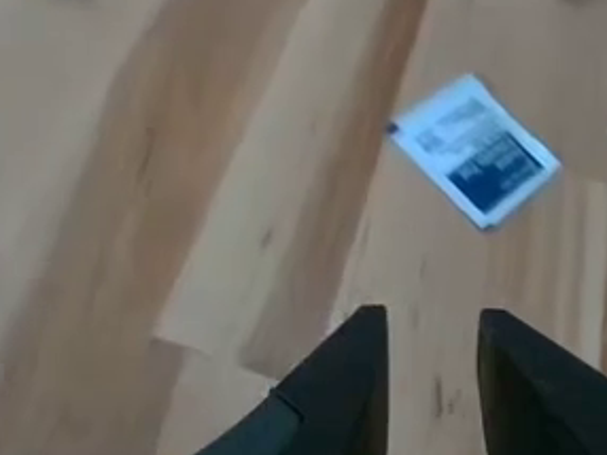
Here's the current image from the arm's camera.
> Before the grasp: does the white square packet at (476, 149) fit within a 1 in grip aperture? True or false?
false
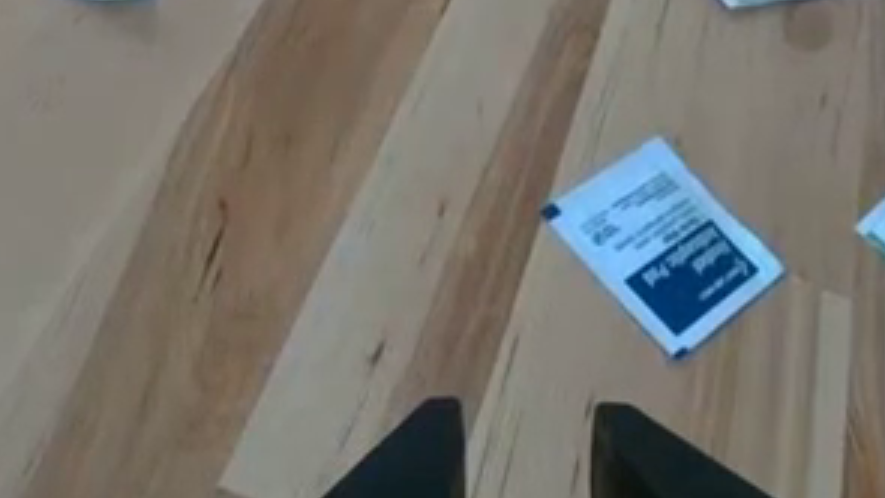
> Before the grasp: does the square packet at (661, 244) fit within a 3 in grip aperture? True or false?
true
